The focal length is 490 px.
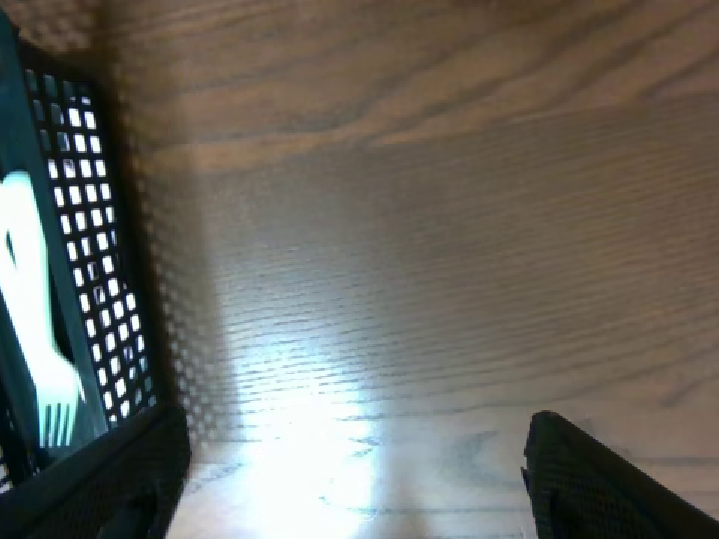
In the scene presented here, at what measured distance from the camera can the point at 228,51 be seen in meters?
0.261

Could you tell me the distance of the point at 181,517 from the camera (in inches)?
12.78

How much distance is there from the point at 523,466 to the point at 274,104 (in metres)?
0.264

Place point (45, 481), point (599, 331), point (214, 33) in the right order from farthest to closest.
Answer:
point (599, 331)
point (214, 33)
point (45, 481)

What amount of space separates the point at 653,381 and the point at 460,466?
126 mm

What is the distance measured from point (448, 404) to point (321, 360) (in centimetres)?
8.3

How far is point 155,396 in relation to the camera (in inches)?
11.36

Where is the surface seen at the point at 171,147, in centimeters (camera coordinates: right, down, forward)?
(-10.6, -6.9, 27.3)

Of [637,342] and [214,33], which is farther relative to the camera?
[637,342]

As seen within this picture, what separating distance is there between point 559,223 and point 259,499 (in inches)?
10.03

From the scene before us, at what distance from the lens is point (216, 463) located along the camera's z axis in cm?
31.5

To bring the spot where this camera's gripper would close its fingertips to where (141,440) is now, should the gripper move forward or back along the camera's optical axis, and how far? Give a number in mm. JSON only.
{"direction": "back", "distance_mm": 19}

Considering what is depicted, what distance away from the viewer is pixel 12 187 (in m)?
0.270

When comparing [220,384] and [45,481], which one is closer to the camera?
[45,481]

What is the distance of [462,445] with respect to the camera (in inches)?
11.94

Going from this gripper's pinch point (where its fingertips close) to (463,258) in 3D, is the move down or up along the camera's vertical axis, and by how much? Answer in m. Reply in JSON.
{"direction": "up", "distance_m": 0.041}

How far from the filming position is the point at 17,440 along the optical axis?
0.979ft

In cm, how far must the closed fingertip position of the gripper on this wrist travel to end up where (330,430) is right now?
22.2

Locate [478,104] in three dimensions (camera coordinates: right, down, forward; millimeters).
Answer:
(64, -89, 261)

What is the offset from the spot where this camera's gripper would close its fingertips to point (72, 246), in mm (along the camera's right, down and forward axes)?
(-126, -45, 119)

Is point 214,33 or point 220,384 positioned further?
point 220,384

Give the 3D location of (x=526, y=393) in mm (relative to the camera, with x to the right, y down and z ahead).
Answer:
(101, 75, 294)

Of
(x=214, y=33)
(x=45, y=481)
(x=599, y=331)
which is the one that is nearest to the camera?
(x=45, y=481)

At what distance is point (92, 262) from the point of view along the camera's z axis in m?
0.230

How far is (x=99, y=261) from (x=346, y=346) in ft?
0.467

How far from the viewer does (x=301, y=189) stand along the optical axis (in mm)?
275

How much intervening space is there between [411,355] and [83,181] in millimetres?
199
